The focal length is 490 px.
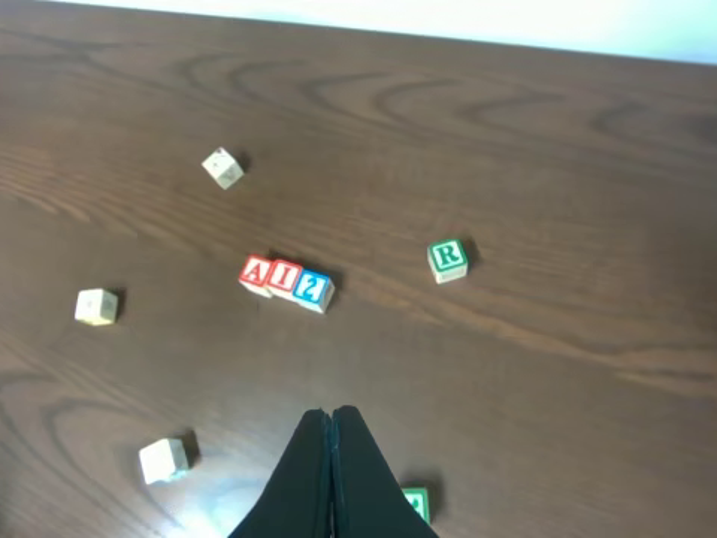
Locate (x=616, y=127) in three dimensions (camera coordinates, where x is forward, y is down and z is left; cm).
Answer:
(51.7, -14.6, -26.5)

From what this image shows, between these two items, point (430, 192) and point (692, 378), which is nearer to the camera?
point (692, 378)

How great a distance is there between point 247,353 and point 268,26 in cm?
45.5

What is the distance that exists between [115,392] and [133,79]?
43.8 centimetres

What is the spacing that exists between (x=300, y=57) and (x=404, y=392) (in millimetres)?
442

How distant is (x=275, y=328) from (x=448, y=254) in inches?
7.35

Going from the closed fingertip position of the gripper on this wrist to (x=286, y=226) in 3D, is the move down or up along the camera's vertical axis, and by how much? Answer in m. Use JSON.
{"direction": "up", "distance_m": 0.082}

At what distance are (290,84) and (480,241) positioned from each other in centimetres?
31.7

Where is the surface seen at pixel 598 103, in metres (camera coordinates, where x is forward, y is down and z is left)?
(0.531, -0.176, -0.254)

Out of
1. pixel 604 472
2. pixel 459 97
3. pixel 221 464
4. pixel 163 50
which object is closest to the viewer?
pixel 604 472

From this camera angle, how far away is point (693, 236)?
0.463 m

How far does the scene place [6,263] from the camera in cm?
57.8

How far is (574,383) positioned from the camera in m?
0.432

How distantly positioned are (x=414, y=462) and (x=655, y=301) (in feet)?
0.842

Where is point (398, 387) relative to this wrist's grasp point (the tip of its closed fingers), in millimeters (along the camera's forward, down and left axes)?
(358, 75, -43)

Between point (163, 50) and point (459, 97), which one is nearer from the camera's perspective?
point (459, 97)

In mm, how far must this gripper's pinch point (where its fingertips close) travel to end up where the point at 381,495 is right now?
36

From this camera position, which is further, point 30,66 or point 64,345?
point 30,66

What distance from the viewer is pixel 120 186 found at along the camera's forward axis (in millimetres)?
594

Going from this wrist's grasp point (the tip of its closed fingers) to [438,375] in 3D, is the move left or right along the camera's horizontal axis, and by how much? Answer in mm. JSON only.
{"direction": "right", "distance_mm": 79}

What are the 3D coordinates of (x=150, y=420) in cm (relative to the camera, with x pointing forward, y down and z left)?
(47.6, 15.4, 21.1)

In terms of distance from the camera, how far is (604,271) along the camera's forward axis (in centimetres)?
46.4

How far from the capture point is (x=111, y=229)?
57.2 cm

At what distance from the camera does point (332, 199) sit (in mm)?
538

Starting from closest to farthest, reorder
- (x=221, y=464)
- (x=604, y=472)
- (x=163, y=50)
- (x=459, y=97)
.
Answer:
1. (x=604, y=472)
2. (x=221, y=464)
3. (x=459, y=97)
4. (x=163, y=50)

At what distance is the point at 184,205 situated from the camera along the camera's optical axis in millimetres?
567

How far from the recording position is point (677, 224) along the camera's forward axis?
0.469 metres
